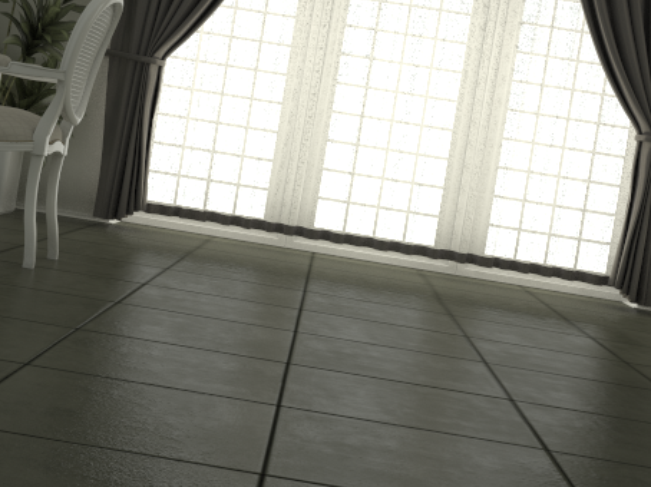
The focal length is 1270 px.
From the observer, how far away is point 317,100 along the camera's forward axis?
22.9ft

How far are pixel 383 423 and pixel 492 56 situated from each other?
4382 millimetres

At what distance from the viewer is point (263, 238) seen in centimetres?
737

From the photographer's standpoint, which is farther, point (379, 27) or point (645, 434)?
point (379, 27)

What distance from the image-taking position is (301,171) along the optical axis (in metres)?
7.00

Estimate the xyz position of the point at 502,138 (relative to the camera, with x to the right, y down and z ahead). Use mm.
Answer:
(975, -582, 6982)

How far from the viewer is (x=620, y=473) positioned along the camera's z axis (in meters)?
2.79

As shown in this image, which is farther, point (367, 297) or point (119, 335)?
point (367, 297)

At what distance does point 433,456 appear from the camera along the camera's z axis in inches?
105

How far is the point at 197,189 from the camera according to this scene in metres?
7.06

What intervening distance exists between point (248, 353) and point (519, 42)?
3.90 m

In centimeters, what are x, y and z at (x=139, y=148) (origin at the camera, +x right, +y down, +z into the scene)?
(-100, -51, 678)

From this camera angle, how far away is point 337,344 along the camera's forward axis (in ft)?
13.0

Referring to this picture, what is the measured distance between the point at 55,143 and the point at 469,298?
2303mm

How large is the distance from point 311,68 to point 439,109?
2.45 feet

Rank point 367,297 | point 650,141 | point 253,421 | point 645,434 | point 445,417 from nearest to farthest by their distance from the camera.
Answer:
point 253,421 < point 445,417 < point 645,434 < point 367,297 < point 650,141

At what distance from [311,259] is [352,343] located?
9.21 feet

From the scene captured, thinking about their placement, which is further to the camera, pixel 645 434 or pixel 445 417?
pixel 645 434

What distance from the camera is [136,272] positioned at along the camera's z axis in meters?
4.99

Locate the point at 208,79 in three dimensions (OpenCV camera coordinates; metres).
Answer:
(-0.65, -0.92, 7.02)

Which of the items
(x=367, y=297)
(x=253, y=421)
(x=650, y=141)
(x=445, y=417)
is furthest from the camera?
(x=650, y=141)

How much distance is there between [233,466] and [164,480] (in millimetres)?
197

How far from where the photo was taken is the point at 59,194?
280 inches
